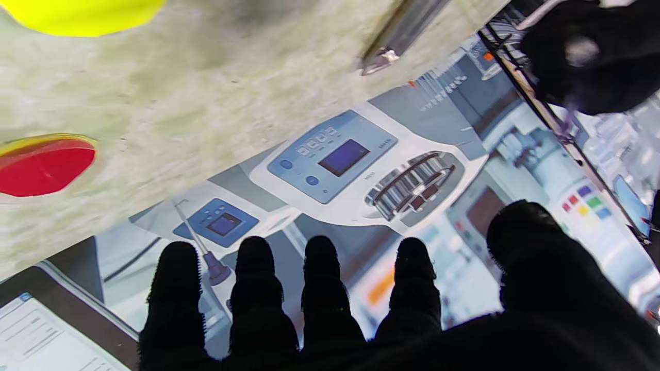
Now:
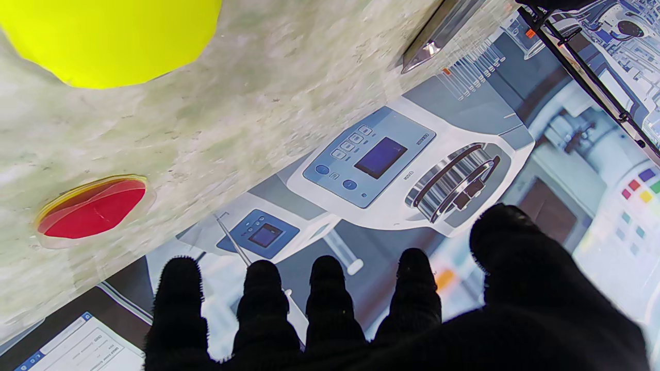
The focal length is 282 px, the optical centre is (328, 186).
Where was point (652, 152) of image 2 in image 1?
[590, 172]
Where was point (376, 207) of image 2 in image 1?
[336, 204]
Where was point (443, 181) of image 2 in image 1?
[401, 183]
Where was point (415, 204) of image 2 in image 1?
[374, 203]
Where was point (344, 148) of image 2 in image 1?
[309, 145]
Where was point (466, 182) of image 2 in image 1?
[423, 186]
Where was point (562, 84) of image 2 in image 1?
[515, 104]
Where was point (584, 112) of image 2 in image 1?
[533, 131]
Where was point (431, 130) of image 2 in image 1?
[394, 136]
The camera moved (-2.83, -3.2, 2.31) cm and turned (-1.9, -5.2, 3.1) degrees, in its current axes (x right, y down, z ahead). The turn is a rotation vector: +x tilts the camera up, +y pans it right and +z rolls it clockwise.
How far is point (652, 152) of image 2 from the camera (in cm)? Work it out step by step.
In image 1: (590, 172)
Lens distortion: too large to triangulate
Depth ≈ 102.2 cm
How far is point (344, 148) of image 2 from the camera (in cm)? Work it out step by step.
In image 1: (309, 145)
Lens distortion: small
Without the rotation = (309, 145) rotated by (1.9, 5.2, -3.1) degrees = (332, 136)
Shift in x = 332 - 344 = -12 px
Pixels from centre = 332 - 328 = 4 px
Depth = (focal length · move right - pixels from centre · move ahead) / shift = (282 · (-2.83) - 4 · 2.31) / (-12) = (-798.06 - 9.24) / (-12) = -807.3 / (-12) = 67.3 cm
